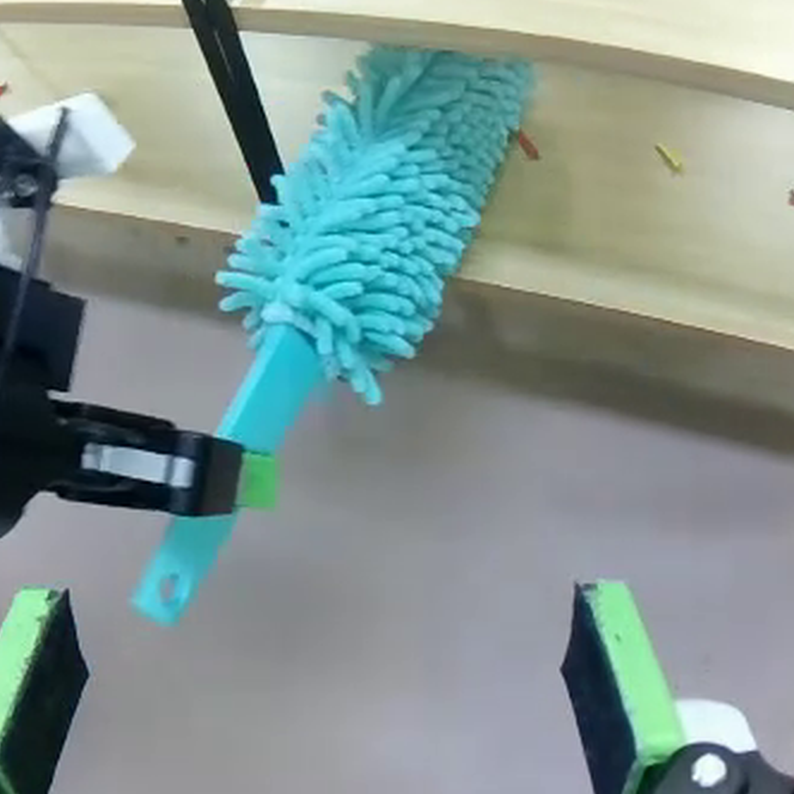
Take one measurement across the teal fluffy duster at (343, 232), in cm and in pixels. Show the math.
Real span ≈ 9.0 cm
Edge pixels: (278, 195), (440, 288)
Apparent span = √((440 − 278)² + (288 − 195)²) = 187 px
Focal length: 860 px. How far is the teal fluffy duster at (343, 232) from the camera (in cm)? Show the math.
Distance from the camera = focal length × real span / apparent span = 860 × 9.0 / 187 = 41.4 cm
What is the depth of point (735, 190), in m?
0.47
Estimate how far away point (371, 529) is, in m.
0.59
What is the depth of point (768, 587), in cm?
50.7
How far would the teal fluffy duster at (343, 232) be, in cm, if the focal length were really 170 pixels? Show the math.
Distance from the camera = focal length × real span / apparent span = 170 × 9.0 / 187 = 8.2 cm
